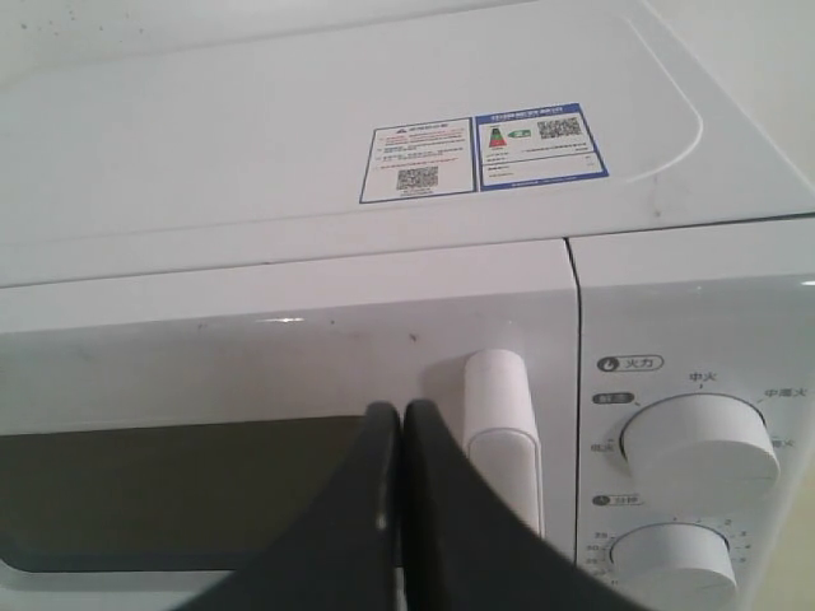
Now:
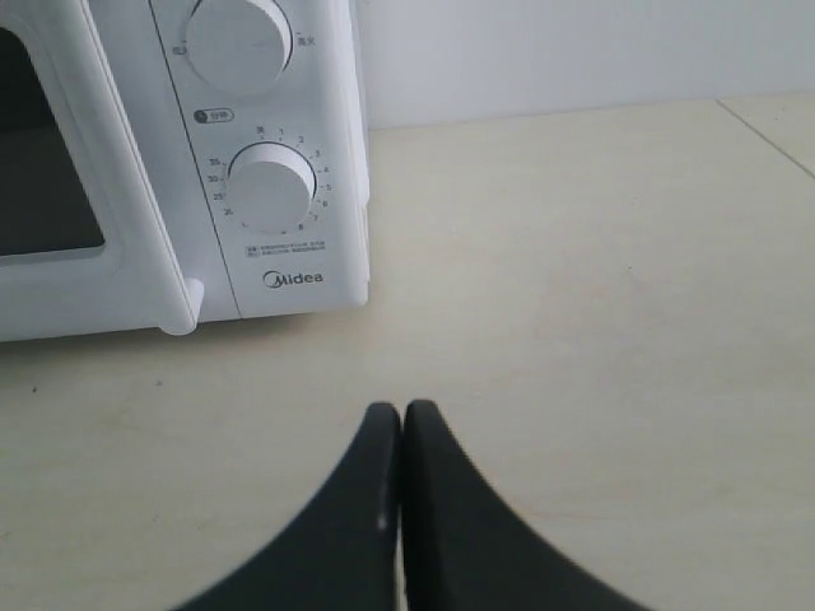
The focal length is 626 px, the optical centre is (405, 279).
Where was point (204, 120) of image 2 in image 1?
[604, 503]
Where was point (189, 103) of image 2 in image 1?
[590, 489]
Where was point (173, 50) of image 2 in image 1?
[592, 446]
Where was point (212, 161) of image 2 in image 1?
[597, 534]
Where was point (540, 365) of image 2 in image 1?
out of view
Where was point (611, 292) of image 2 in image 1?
out of view
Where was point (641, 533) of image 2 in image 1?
out of view
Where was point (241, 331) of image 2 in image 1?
out of view
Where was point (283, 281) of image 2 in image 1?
out of view
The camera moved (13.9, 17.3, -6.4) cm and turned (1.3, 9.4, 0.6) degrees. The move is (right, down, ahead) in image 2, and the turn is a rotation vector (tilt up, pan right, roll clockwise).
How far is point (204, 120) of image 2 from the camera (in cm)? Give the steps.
Same point in image 1: (604, 503)
Lens distortion: small
With the camera's turn undone = (604, 503) rotated by (-1.3, -9.4, -0.6) degrees = (499, 509)
Disparity in y = 509 − 120 = 389 px
Pixels from centre = 509 − 279 = 230 px
Depth = (focal length × move down − pixels from centre × move ahead) / disparity = (626 × 17.3 − 230 × (-6.4)) / 389 = (10829.8 − (-1472)) / 389 = 12301.8 / 389 = 31.6 cm
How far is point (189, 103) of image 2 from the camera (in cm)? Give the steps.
Same point in image 1: (590, 489)
Lens distortion: small
With the camera's turn undone = (590, 489) rotated by (-1.3, -9.4, -0.6) degrees = (486, 496)
Disparity in y = 496 − 103 = 393 px
Pixels from centre = 496 − 279 = 217 px
Depth = (focal length × move down − pixels from centre × move ahead) / disparity = (626 × 17.3 − 217 × (-6.4)) / 393 = (10829.8 − (-1388.8)) / 393 = 12218.6 / 393 = 31.1 cm
